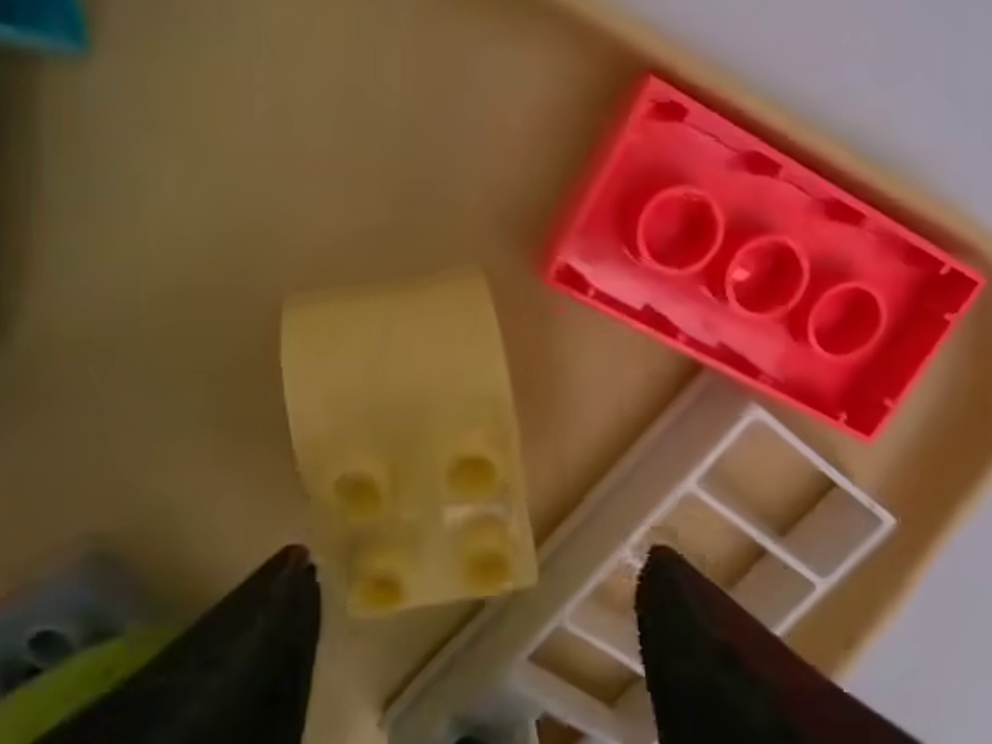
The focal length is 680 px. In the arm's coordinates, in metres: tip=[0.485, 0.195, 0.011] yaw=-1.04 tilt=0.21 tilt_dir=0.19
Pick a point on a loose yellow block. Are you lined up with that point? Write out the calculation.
Loose yellow block: pixel (401, 437)
Where the gripper would land: (471, 551)
Gap right in the image: about -0.011 m
Gap up in the image: about 0.019 m
Image right, in the arm's axes = (cos(yaw), sin(yaw)) = (cos(-1.04), sin(-1.04)) = (0.506, -0.862)
Image up, in the arm's axes = (-sin(yaw), cos(yaw)) = (0.862, 0.506)
Move = gap right * image right + gap up * image up = -0.011 * (0.506, -0.862) + 0.019 * (0.862, 0.506) = (0.011, 0.019) m
Goal = tip + move = (0.485, 0.195) + (0.011, 0.019) = (0.496, 0.214) m
Distance to move = sqrt(0.011^2 + 0.019^2) = 0.022 m
Lined up (within 0.02 m)? 0.022 >= 0.02, so no
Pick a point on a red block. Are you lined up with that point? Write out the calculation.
Red block: pixel (761, 258)
Where the gripper would land: (471, 551)
Gap right in the image: about 0.046 m
Gap up in the image: about 0.043 m
Image right, in the arm's axes = (cos(yaw), sin(yaw)) = (cos(-1.04), sin(-1.04)) = (0.506, -0.862)
Image up, in the arm's axes = (-sin(yaw), cos(yaw)) = (0.862, 0.506)
Move = gap right * image right + gap up * image up = 0.046 * (0.506, -0.862) + 0.043 * (0.862, 0.506) = (0.060, -0.018) m
Goal = tip + move = (0.485, 0.195) + (0.060, -0.018) = (0.545, 0.177) m
Distance to move = sqrt(0.060^2 + (-0.018)^2) = 0.063 m
Lined up (within 0.02 m)? 0.063 >= 0.02, so no
